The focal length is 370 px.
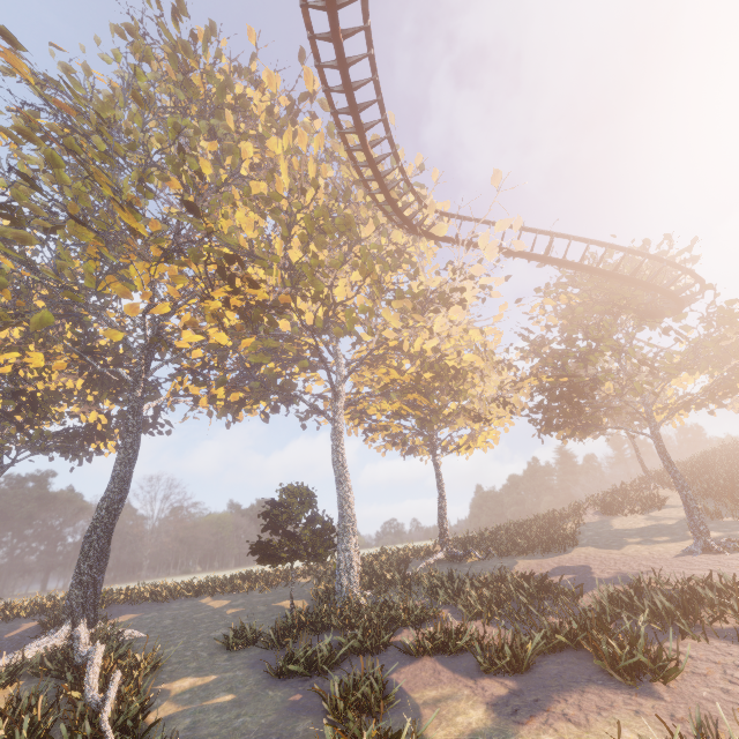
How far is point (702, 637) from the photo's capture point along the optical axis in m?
10.5

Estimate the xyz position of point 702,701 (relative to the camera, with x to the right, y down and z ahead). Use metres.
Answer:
(7.55, 7.52, 8.38)

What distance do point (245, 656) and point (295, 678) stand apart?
3.82m

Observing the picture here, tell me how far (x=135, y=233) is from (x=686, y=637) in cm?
2666

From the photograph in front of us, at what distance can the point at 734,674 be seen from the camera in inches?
358

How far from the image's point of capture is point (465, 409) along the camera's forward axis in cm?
2658

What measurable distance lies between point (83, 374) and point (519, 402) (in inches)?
1387

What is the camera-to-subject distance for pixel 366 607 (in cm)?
1698

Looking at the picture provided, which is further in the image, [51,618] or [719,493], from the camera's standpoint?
[719,493]

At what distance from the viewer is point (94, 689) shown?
10250 millimetres

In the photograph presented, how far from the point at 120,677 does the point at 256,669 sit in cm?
639

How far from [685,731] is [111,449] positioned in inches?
1535

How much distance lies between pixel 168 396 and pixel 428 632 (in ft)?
79.7

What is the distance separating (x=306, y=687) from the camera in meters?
11.5

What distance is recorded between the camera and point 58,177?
1716 cm

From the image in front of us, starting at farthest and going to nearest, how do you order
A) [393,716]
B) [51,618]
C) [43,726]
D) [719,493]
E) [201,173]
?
[719,493], [51,618], [201,173], [43,726], [393,716]

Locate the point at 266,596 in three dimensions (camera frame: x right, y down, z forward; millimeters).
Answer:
(-6525, 14325, 23328)

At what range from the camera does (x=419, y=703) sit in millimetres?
9688

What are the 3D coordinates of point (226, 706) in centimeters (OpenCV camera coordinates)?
(-426, 1006, 1105)

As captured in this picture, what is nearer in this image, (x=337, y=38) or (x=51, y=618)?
(x=337, y=38)

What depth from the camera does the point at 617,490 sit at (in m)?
35.6

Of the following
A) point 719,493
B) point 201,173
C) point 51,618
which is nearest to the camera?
point 201,173

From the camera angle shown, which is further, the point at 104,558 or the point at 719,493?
the point at 719,493
